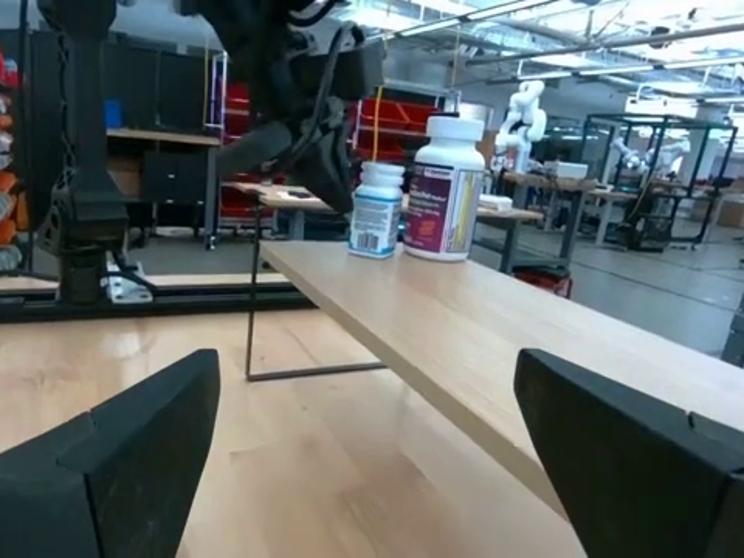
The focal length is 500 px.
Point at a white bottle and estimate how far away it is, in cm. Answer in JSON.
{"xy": [375, 214], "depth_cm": 43.8}
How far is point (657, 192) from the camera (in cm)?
483.8
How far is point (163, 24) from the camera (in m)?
3.626
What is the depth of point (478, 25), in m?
4.802
